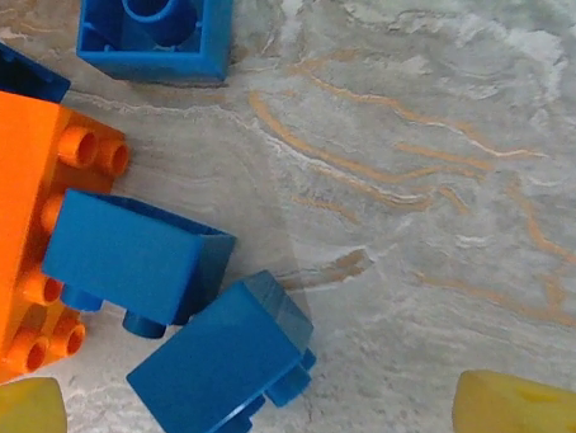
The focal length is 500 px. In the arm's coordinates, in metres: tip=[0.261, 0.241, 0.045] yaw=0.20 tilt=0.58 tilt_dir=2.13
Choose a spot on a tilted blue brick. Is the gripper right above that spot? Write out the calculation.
Tilted blue brick: at (221, 365)
Spot straight below the gripper: (260, 398)
Offset right in the picture ~ -0.007 m
Offset up in the picture ~ 0.006 m
Picture right, in the arm's axes = (cos(yaw), sin(yaw)) = (cos(0.20), sin(0.20)) = (0.980, 0.199)
Picture up, in the arm's axes = (-sin(yaw), cos(yaw)) = (-0.199, 0.980)
Move = offset right * picture right + offset up * picture up = -0.007 * (0.980, 0.199) + 0.006 * (-0.199, 0.980) = (-0.008, 0.004) m
Goal = tip + move = (0.261, 0.241) + (-0.008, 0.004) = (0.253, 0.245) m
Distance to move = sqrt((-0.008)**2 + 0.004**2) = 0.009 m
Lined up (within 0.02 m)? 0.009 < 0.02, so yes
